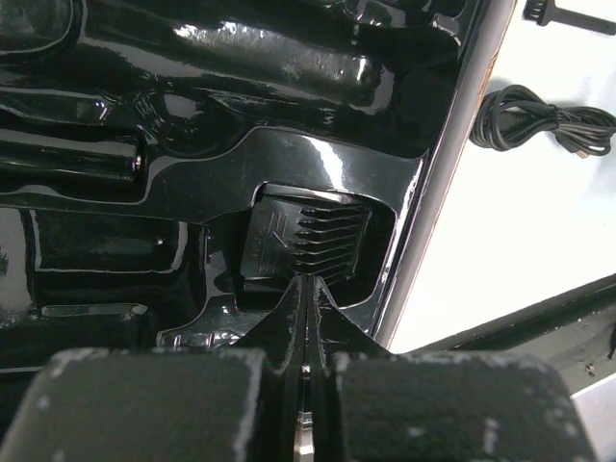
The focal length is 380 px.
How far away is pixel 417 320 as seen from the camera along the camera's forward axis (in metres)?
0.27

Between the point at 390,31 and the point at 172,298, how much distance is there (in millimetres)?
129

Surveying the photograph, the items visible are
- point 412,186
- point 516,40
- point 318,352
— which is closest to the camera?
point 318,352

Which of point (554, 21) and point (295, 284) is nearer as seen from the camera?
point (295, 284)

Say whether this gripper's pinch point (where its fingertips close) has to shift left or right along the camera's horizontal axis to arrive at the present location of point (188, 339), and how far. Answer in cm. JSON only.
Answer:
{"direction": "left", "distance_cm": 4.5}

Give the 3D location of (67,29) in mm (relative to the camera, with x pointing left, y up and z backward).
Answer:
(77, 65, -118)

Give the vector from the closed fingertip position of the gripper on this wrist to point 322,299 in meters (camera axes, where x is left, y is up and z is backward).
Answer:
(-0.005, -0.002, 0.035)

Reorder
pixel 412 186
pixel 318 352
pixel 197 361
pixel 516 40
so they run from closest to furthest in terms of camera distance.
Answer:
pixel 197 361 → pixel 318 352 → pixel 412 186 → pixel 516 40

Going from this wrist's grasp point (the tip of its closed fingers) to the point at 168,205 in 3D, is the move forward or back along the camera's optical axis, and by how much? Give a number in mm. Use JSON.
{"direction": "back", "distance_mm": 30}

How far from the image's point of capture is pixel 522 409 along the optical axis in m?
0.03

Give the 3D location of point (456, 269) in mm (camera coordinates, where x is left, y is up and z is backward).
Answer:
(-103, -26, -267)

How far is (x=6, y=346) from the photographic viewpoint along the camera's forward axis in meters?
0.14

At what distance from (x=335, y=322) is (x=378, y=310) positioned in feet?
0.27

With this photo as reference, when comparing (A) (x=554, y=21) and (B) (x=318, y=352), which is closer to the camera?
(B) (x=318, y=352)

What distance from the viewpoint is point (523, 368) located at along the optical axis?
0.03 meters

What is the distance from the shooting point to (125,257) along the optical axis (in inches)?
5.96

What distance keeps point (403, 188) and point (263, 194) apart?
0.06m

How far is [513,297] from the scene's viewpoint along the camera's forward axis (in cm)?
31.1

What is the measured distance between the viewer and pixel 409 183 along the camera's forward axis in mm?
149

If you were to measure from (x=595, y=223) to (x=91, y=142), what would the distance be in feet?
1.20

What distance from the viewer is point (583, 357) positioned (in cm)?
40.4

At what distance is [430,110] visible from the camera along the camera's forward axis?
14.6 centimetres

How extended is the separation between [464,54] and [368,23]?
0.121 feet

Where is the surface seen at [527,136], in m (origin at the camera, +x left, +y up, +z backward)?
(-0.126, 0.057, -0.217)

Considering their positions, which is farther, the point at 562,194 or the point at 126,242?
the point at 562,194

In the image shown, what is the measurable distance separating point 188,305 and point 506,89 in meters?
0.20

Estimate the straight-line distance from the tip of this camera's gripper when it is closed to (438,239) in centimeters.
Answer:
13.0
